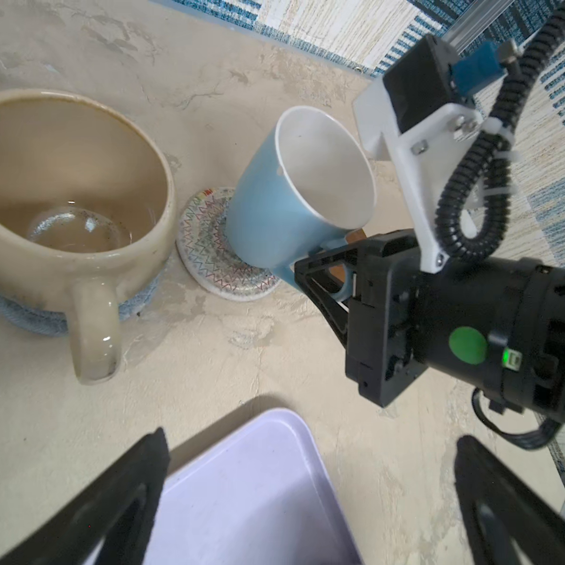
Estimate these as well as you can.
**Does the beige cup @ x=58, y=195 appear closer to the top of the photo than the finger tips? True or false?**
true

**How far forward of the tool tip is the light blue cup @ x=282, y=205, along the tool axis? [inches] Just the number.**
4.8

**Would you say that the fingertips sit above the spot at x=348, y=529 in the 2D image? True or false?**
true

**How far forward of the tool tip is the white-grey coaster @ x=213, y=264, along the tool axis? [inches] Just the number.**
7.2

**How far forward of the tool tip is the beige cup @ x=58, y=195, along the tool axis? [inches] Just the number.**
5.6

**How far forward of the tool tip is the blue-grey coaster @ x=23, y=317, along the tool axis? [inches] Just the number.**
3.8

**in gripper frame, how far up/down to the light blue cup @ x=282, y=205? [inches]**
up by 1.5

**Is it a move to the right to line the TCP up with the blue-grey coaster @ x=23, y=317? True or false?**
false

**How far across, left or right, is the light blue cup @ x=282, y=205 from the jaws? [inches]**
left by 0.5

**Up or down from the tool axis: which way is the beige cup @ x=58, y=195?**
up

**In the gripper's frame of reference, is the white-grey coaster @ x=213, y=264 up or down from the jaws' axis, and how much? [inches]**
down by 1.1

